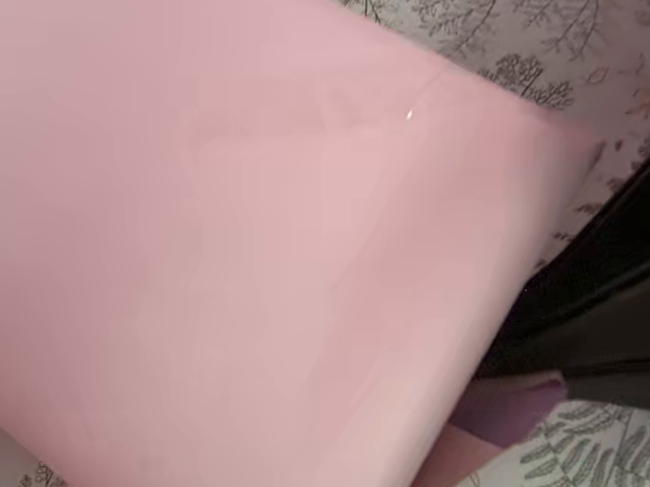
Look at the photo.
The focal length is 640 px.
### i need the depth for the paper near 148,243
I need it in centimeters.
About 14.9 cm

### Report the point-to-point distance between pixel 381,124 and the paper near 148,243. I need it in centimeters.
About 6.1 cm

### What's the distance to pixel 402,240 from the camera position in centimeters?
About 14.6 cm

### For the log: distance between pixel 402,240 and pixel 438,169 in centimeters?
About 1.9 cm

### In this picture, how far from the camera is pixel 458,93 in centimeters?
About 16.1 cm

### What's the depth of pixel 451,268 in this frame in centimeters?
About 14.3 cm

